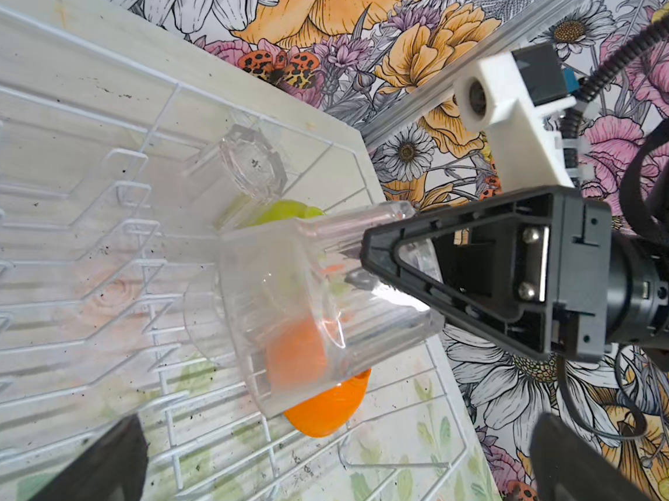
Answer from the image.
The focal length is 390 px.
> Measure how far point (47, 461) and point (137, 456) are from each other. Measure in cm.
~20.9 cm
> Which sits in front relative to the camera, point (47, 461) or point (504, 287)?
point (504, 287)
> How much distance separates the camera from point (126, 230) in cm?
~33.8 cm
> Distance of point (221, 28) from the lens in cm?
~52.8 cm
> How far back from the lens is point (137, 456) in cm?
~9.4 cm
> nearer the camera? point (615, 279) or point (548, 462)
point (548, 462)
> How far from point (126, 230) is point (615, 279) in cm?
~34.7 cm
